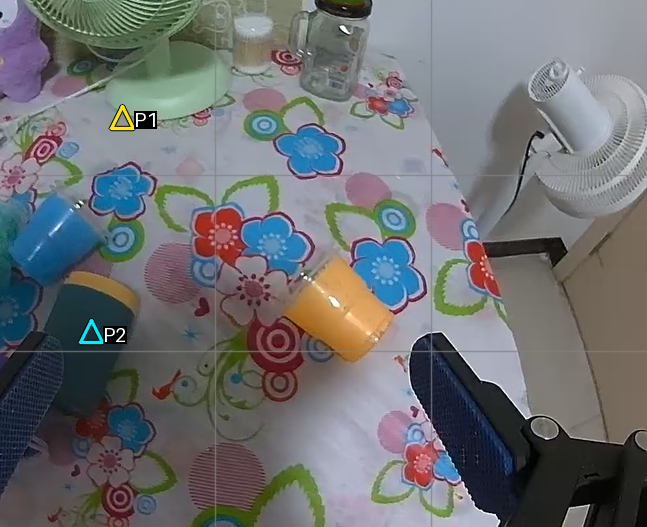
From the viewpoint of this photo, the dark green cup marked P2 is 0.28 m away.
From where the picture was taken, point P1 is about 0.47 m away.
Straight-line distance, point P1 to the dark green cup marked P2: 0.32 m.
